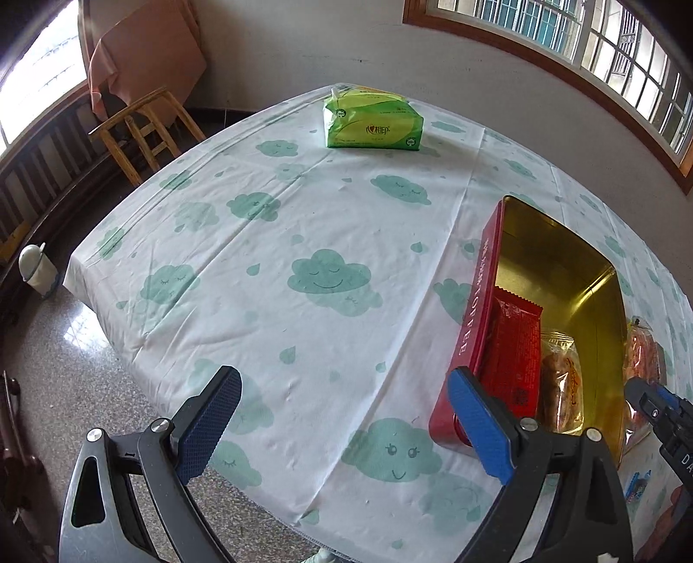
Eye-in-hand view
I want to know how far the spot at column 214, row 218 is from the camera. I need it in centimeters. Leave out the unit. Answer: 25.5
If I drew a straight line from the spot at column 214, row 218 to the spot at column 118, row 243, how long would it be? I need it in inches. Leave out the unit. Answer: 5.5
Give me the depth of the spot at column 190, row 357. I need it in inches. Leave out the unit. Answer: 7.0
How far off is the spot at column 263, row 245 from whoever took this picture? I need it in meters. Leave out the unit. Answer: 0.237
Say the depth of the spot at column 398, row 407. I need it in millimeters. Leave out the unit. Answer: 169
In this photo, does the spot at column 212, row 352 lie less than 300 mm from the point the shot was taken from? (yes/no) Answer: yes
